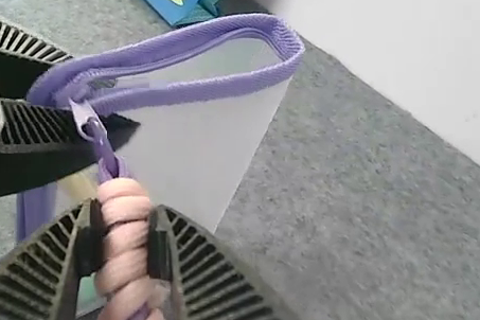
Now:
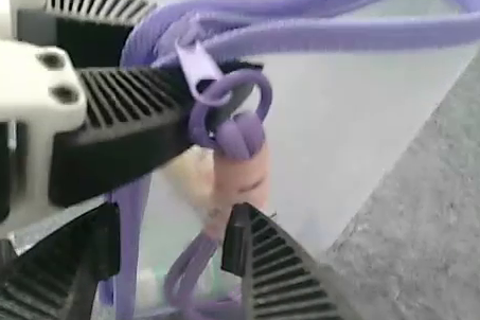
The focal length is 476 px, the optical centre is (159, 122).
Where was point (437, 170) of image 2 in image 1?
[262, 170]
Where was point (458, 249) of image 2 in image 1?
[274, 233]
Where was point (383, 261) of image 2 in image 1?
hidden
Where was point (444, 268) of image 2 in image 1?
[263, 250]
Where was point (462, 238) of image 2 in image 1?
[278, 224]
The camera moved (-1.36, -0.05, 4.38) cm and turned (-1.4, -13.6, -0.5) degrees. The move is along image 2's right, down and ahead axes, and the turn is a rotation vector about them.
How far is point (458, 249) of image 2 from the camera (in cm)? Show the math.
Same point in image 1: (274, 233)
Lens distortion: small
Corrected for the turn = (274, 233) rotated by (1.4, 13.6, 0.5) degrees = (401, 232)
Shift in x = 401 - 458 = -57 px
Pixels from centre = 401 - 159 = 242 px
Depth = (focal length * move right - pixels from centre * move ahead) / shift = (476 * (-1.36) - 242 * 4.38) / (-57) = (-647.36 - 1059.96) / (-57) = -1707.32 / (-57) = 30.0 cm
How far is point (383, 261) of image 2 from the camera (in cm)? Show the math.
Same point in image 1: hidden, so can't triangulate
Depth by eye ~ 30.6 cm
